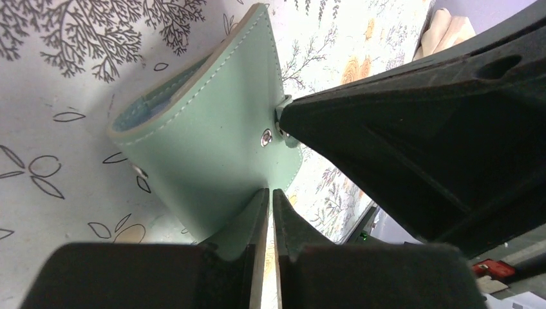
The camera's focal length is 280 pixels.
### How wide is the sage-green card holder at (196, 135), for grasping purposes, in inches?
The real width of the sage-green card holder at (196, 135) is roughly 2.8 inches.

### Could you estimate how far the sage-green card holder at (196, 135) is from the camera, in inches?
The camera's distance to the sage-green card holder at (196, 135) comes out to 3.8 inches.

